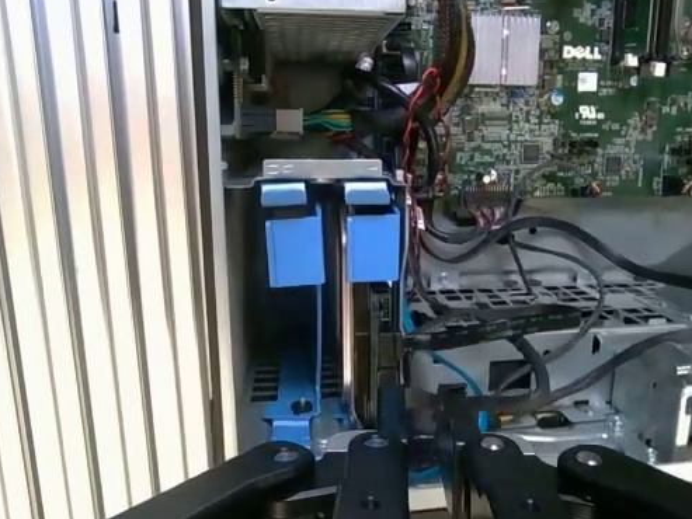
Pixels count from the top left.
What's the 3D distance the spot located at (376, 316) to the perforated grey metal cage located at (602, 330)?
147 millimetres
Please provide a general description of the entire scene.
The image shows the interior of an open computer case, with a green circuit board at the upper right and blue plastic brackets near the centre. Black and coloured cables run through the case, and a ridged, light-coloured metallic surface occupies the left side. Black gripper parts extend into view from the bottom edge.
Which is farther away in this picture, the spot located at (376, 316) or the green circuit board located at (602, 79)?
The green circuit board
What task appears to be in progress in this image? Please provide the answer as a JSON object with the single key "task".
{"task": "working inside an open desktop computer with a gripper"}
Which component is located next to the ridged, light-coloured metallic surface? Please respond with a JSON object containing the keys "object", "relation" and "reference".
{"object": "open computer case", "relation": "to the right of", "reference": "ridged metallic surface"}
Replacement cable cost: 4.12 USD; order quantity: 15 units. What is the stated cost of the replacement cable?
The stated cost of the replacement cable is 4.12 USD.
